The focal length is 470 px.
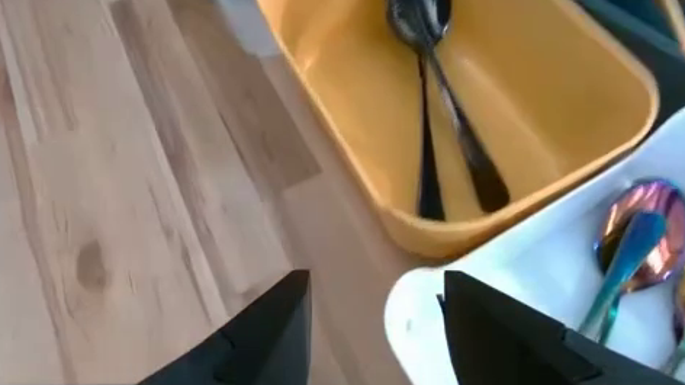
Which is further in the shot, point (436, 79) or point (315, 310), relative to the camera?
point (436, 79)

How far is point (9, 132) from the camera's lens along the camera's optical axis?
33.3 centimetres

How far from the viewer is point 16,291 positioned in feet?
0.913

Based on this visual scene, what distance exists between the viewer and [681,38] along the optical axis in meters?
0.295

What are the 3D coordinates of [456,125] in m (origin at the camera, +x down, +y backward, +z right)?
(-0.043, -0.304, 0.073)

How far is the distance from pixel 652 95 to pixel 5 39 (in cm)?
45.0

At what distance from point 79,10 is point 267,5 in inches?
8.15

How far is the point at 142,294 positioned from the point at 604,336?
0.839 feet

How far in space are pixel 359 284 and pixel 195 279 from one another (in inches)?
3.82

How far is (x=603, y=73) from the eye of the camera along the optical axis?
0.244 meters

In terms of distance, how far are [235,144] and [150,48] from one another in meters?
0.117

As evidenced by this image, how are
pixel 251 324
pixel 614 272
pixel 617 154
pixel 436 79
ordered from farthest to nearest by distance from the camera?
pixel 436 79 > pixel 614 272 > pixel 617 154 > pixel 251 324

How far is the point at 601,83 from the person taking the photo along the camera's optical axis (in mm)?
247

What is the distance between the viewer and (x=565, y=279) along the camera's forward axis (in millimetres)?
260

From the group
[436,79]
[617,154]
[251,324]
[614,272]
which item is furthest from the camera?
[436,79]

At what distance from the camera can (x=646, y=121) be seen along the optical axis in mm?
217

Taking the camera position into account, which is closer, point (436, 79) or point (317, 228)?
point (317, 228)

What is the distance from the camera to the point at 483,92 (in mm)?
320

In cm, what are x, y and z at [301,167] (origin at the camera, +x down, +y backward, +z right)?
(-1.6, -30.8, -2.7)

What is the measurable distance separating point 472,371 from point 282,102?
272mm

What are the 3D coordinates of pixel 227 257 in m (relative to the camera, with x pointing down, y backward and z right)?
(0.039, -0.282, -0.069)

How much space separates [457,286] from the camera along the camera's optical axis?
95mm

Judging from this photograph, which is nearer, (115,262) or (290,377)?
(290,377)
